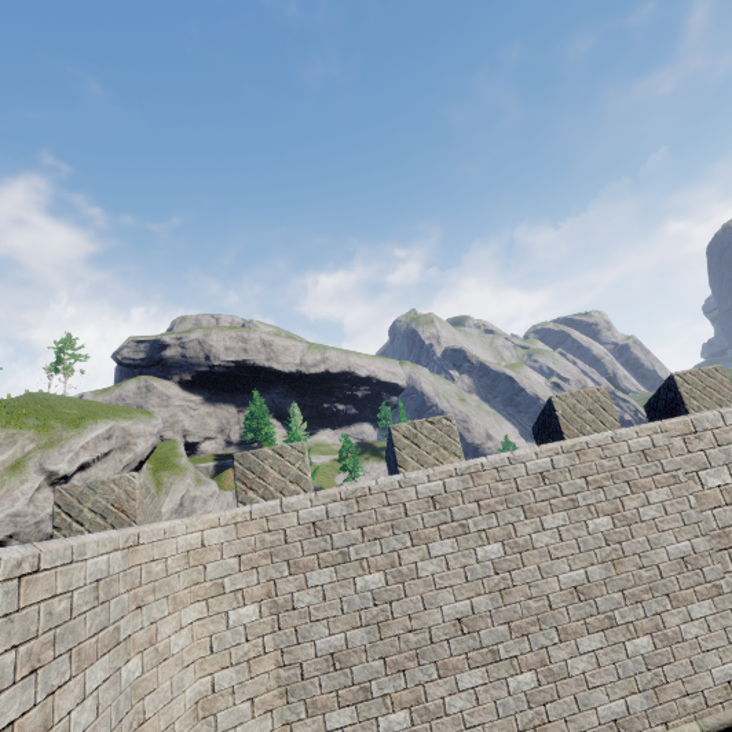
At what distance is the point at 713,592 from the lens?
166 inches

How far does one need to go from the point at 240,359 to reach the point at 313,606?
79156 mm

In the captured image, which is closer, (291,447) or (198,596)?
(198,596)

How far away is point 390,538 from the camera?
4.06 metres

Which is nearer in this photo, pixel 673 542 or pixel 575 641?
pixel 575 641

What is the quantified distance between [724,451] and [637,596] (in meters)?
1.84

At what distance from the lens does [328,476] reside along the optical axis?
8009cm

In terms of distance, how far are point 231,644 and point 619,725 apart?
10.9ft

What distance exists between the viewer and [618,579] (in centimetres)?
415

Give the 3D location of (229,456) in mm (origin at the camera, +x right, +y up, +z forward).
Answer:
(-23911, -15746, 79006)

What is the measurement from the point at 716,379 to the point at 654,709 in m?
8.34

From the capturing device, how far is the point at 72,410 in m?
45.0

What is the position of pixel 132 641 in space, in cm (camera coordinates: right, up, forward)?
(-147, -174, 292)

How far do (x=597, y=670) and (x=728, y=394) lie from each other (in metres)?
8.54

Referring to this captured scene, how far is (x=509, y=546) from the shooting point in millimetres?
4140

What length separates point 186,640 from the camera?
11.2ft

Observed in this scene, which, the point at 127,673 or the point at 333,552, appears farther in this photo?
the point at 333,552

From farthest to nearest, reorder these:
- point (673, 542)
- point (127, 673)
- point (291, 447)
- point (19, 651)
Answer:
point (291, 447)
point (673, 542)
point (127, 673)
point (19, 651)

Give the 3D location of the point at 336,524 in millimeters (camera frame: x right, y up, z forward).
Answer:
(-259, -1425, 4050)

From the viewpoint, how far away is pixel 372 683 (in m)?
3.74

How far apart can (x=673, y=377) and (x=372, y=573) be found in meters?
8.96

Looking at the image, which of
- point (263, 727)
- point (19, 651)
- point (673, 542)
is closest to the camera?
point (19, 651)

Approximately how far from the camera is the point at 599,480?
4.40 m
